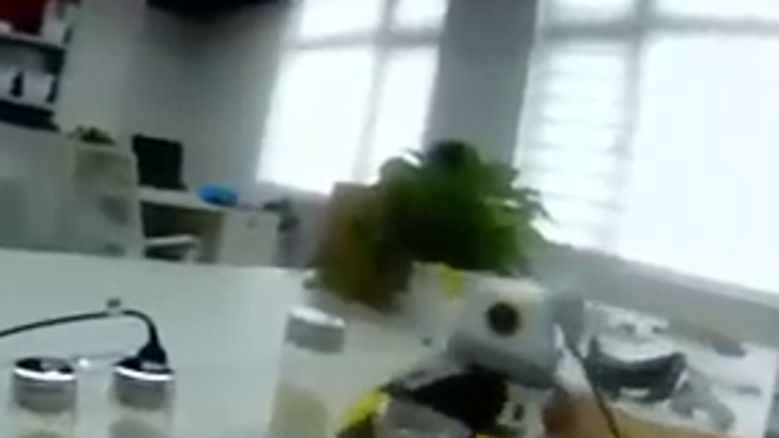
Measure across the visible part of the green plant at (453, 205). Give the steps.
Physical size: about 34.9 cm
Endpoints: (377, 199), (544, 213)
Size in pixels = sqrt((544 - 377)^2 + (213 - 199)^2) = 168 px
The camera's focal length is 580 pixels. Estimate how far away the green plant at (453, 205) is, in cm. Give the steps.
Depth = focal length * physical size / size in pixels = 580 * 34.9 / 168 = 120.5 cm
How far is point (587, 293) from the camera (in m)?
2.449
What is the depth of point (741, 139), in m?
1.995
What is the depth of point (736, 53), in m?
2.020
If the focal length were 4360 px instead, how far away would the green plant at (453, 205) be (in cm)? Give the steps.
Depth = focal length * physical size / size in pixels = 4360 * 34.9 / 168 = 905.7 cm
